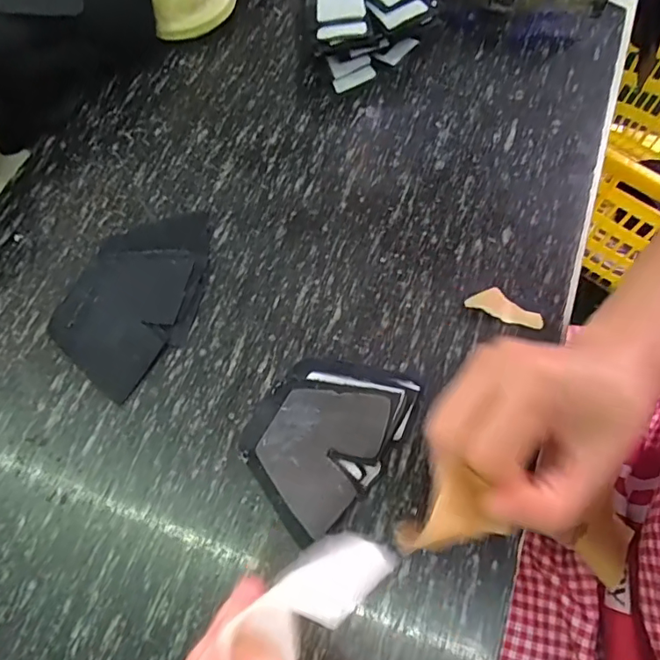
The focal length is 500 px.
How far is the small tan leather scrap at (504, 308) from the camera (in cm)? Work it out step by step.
Edge pixels: (468, 297), (543, 326)
Actual span ≈ 5.1 cm
Apparent span = sqrt((543 - 468)^2 + (326 - 297)^2) = 80 px
Distance from the camera = focal length * actual span / apparent span = 500 * 5.1 / 80 = 31.9 cm
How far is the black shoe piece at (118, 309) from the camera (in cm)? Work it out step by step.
Edge pixels: (65, 355), (207, 215)
Actual span ≈ 12.9 cm
Apparent span = sqrt((207 - 65)^2 + (355 - 215)^2) = 199 px
Distance from the camera = focal length * actual span / apparent span = 500 * 12.9 / 199 = 32.4 cm
